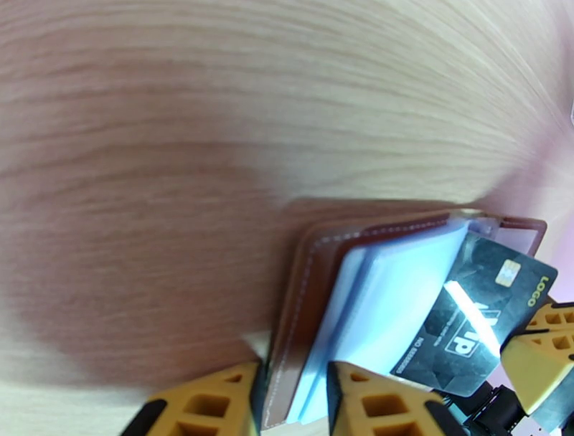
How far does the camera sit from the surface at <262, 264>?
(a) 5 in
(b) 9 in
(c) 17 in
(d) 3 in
(d)
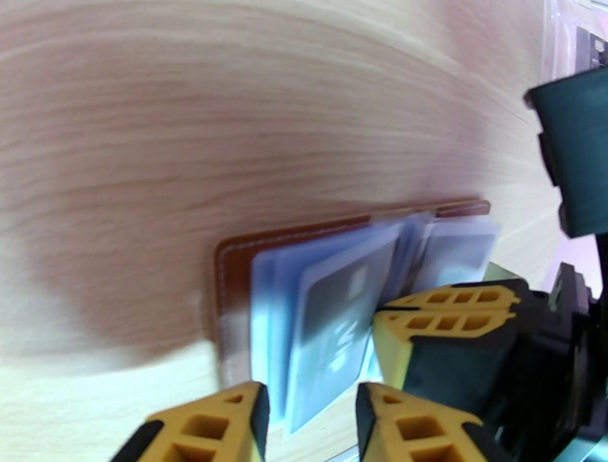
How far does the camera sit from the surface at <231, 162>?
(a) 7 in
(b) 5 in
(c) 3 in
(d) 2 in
(c)
